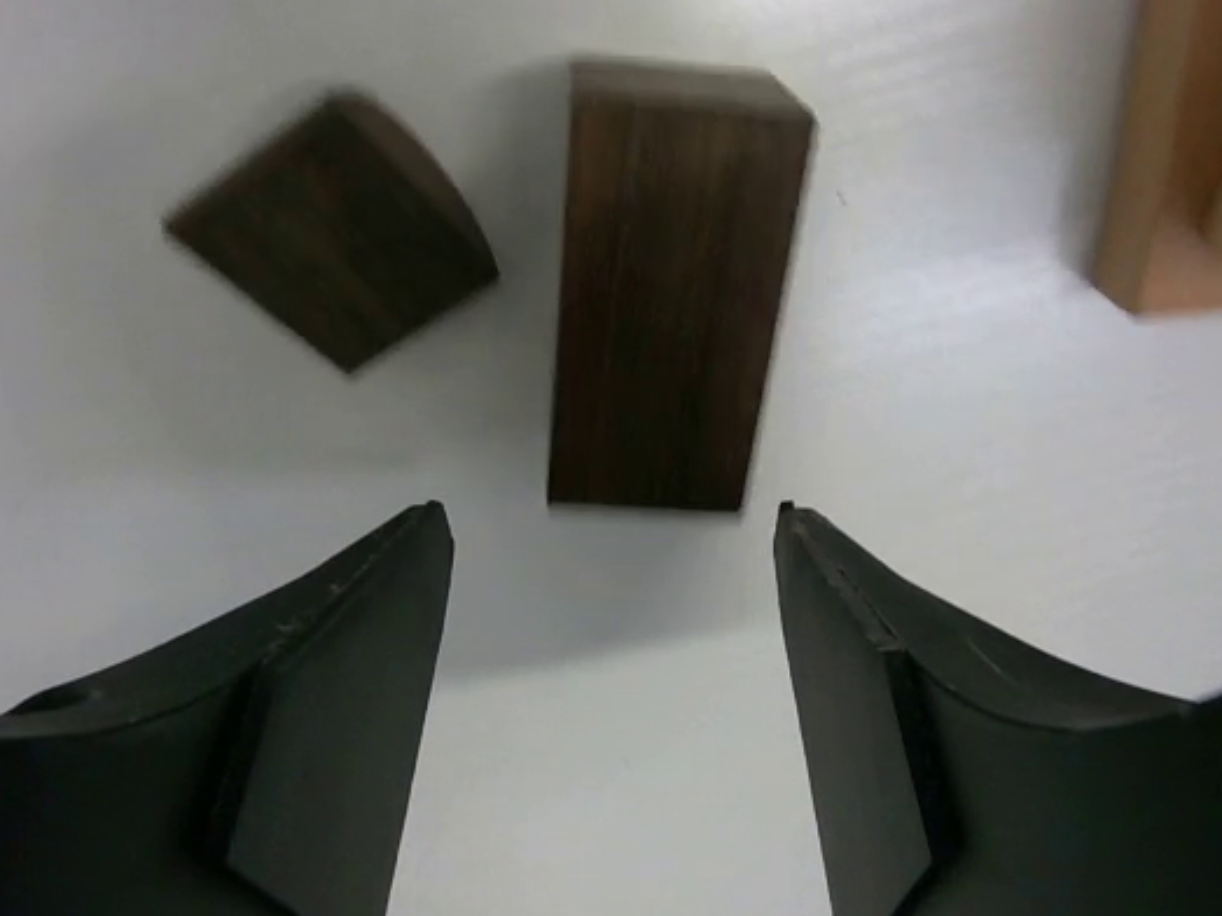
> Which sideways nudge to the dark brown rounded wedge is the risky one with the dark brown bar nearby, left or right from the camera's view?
right
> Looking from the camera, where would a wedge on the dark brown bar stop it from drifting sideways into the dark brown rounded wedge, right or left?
left
